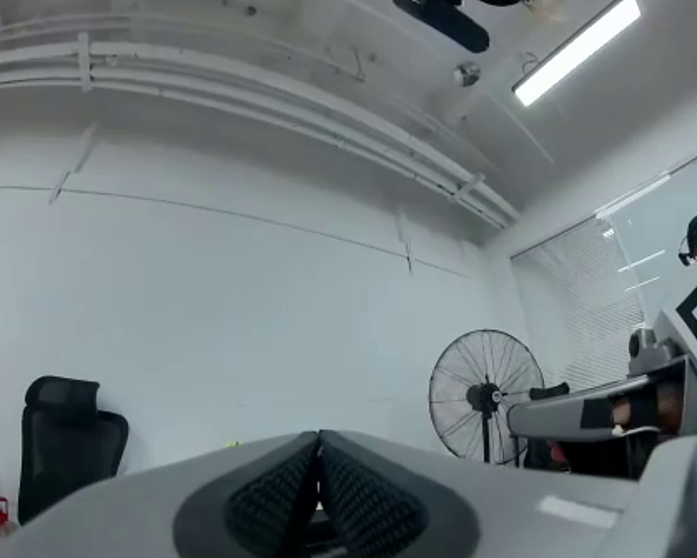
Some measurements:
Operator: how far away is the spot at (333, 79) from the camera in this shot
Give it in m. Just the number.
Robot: 1.978
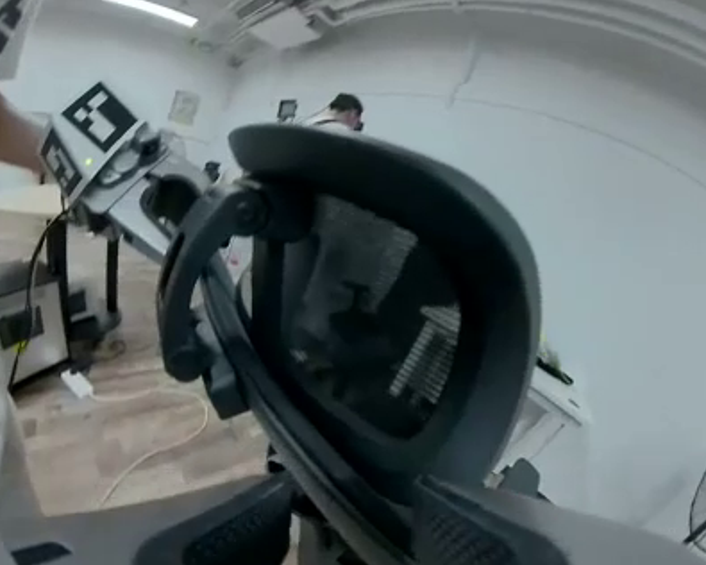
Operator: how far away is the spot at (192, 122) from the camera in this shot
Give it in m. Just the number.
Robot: 3.887
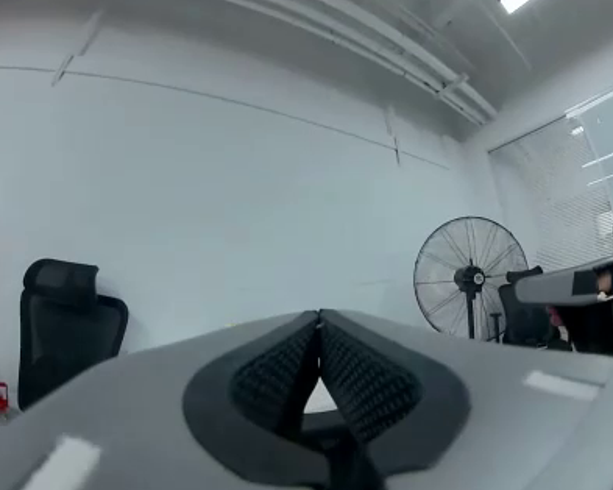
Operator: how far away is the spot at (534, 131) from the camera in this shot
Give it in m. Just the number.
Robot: 1.675
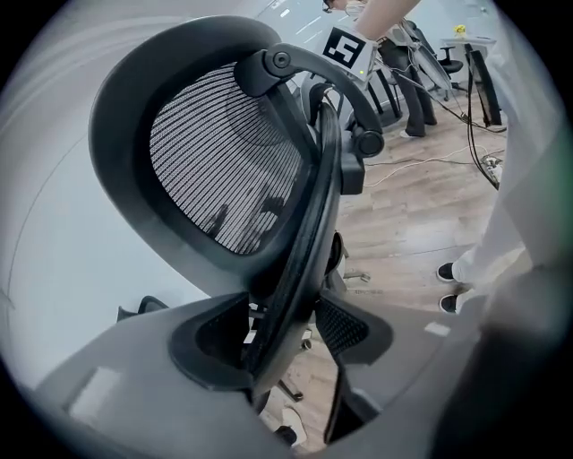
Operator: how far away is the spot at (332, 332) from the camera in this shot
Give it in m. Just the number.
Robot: 0.084
